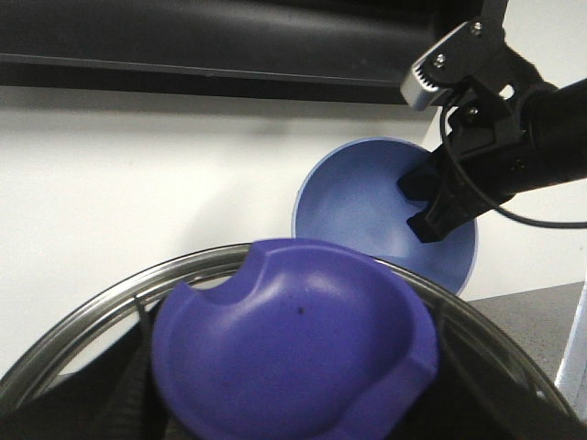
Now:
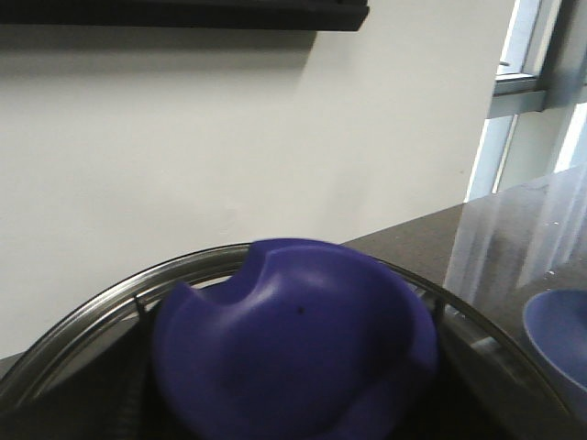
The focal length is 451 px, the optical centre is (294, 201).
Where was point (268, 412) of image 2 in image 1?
moved
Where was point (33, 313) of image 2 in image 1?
hidden
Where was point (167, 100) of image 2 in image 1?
[309, 158]
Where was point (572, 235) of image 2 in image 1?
out of view
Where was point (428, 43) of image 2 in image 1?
hidden
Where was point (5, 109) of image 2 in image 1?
[195, 157]
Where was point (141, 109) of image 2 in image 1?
[289, 164]
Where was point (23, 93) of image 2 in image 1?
[209, 147]
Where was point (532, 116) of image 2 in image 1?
out of view
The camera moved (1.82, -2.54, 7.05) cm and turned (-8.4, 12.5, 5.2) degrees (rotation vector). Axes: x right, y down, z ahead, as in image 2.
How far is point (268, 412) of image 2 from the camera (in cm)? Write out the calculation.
Same point in image 1: it moved, so can't triangulate
Depth ~ 8.9 cm
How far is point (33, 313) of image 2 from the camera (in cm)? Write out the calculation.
Same point in image 1: hidden, so can't triangulate
Depth ~ 43.4 cm
